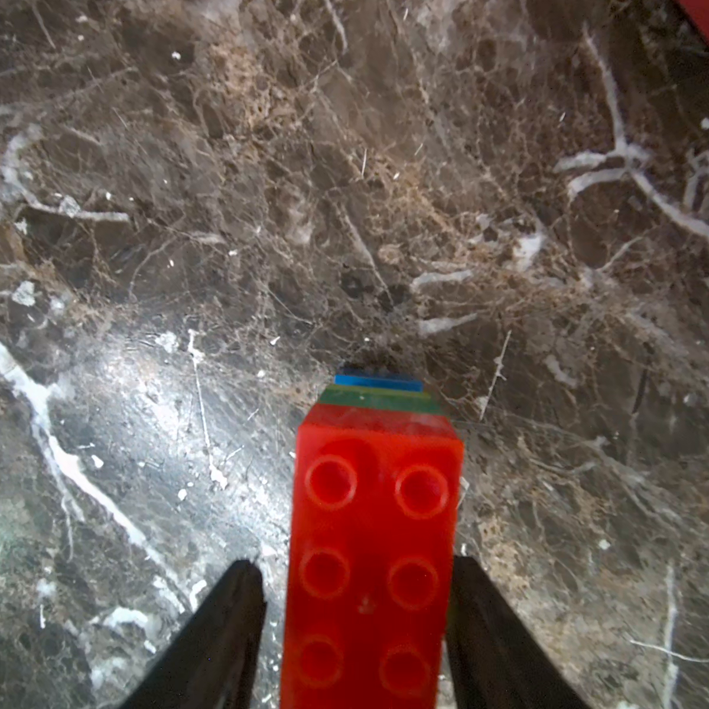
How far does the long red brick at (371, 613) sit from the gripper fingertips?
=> 23 mm.
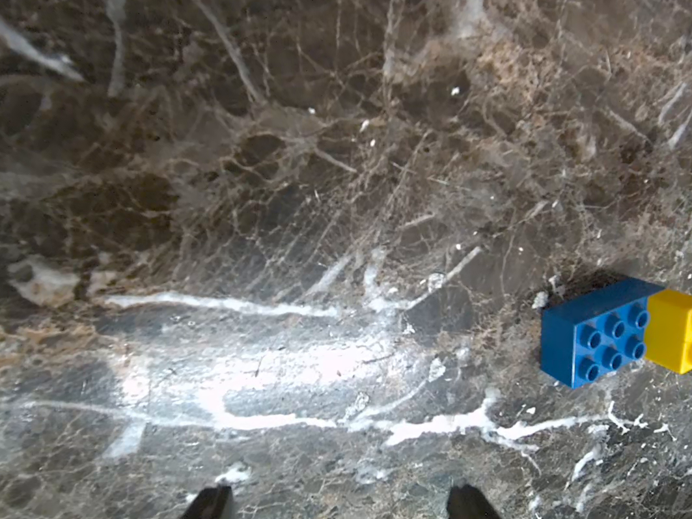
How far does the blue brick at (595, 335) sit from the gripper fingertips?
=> 161 mm.
